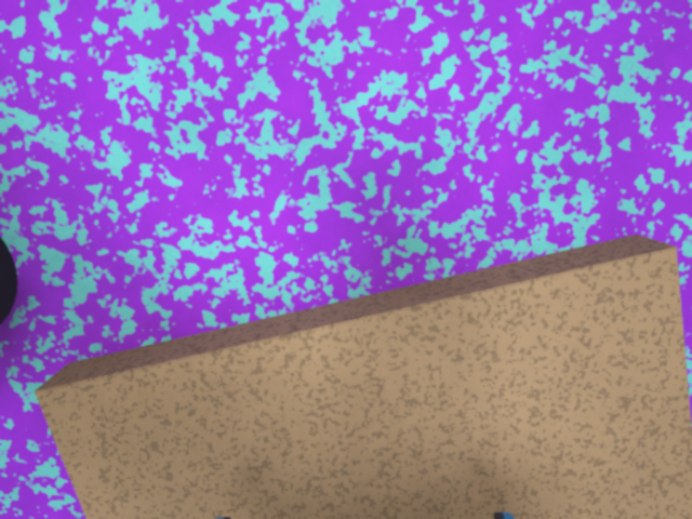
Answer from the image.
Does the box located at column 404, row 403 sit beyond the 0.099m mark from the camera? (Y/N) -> Y
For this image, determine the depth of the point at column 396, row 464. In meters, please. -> Its depth is about 0.206m.
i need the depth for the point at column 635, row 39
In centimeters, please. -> It's 19.7cm away.
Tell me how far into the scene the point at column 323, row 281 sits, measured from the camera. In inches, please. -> About 8.5in.
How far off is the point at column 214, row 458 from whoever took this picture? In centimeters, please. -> Maybe 20.4cm.
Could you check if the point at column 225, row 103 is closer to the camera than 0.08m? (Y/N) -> N
